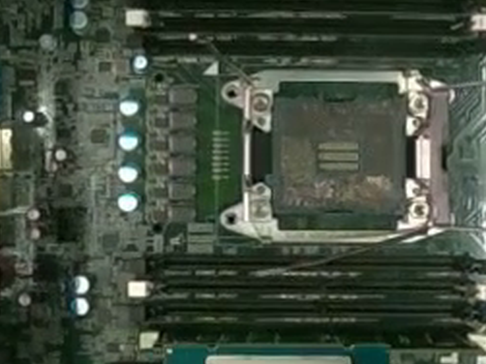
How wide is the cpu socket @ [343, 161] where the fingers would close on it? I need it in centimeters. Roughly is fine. 9 centimeters or so.
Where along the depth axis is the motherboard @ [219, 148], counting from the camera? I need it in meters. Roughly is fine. Estimated at 0.34 meters.
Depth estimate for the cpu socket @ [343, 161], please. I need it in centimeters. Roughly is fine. 34 centimeters.
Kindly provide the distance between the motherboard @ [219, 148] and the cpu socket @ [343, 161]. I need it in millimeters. It's about 55 millimeters.
